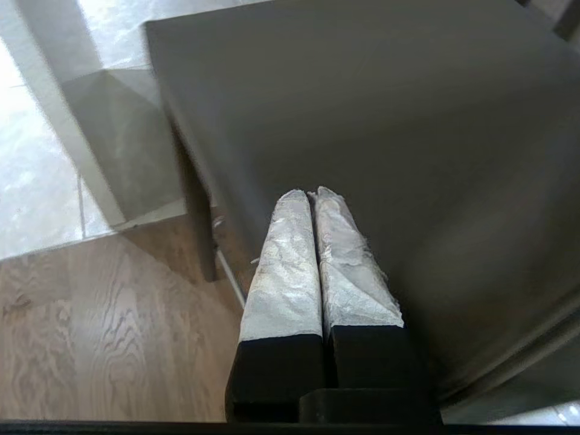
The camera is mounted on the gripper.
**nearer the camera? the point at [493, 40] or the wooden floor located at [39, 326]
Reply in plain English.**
It's the point at [493, 40].

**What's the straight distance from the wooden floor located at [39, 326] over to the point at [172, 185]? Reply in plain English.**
Close to 17.0 in.

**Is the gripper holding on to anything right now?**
No, nothing can be seen held between its fingers.

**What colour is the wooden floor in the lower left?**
Brown

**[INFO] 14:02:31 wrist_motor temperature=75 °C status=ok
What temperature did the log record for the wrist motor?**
The log recorded a wrist motor temperature of 75 °C.

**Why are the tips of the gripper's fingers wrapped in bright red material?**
They aren't red; the wrapping on the fingertips is whitish.

